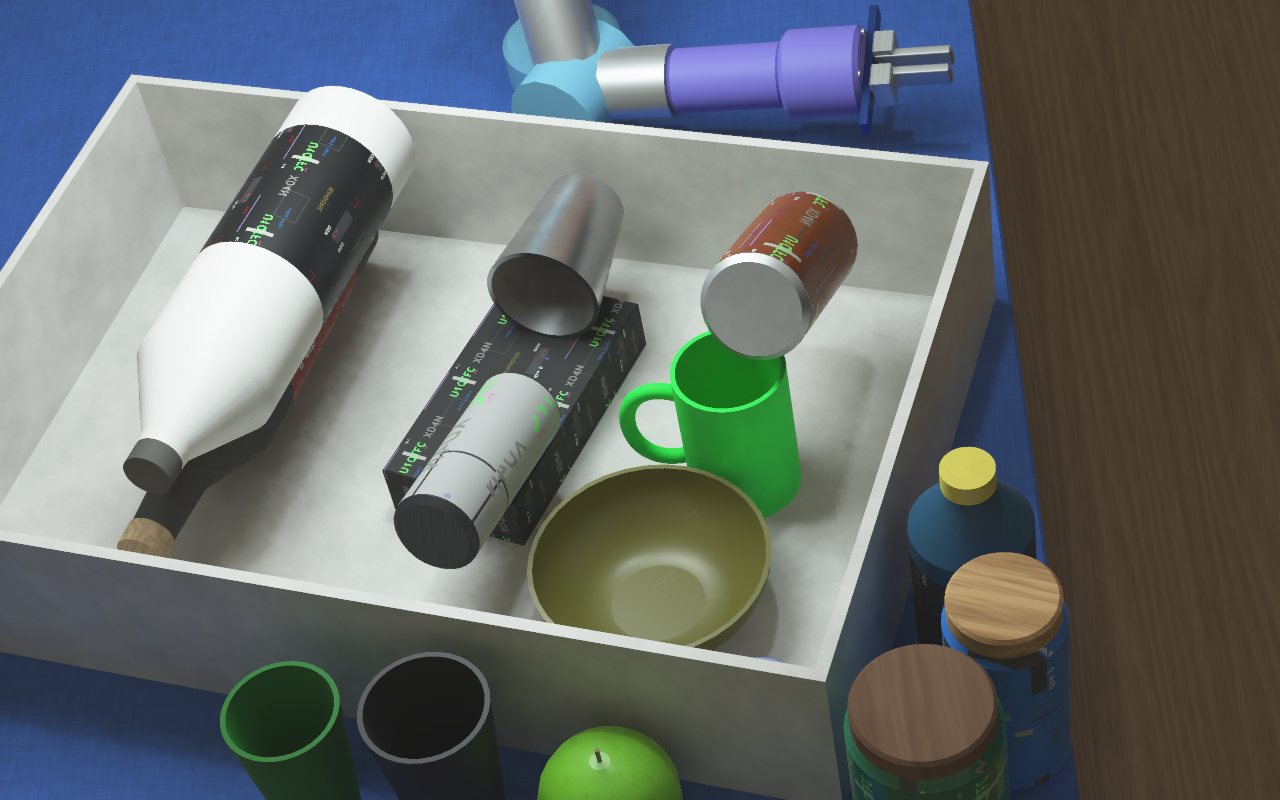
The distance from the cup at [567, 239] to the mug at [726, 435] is 18 cm.
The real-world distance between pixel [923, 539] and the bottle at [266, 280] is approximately 43 cm.
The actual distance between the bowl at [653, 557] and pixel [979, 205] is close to 29 cm.
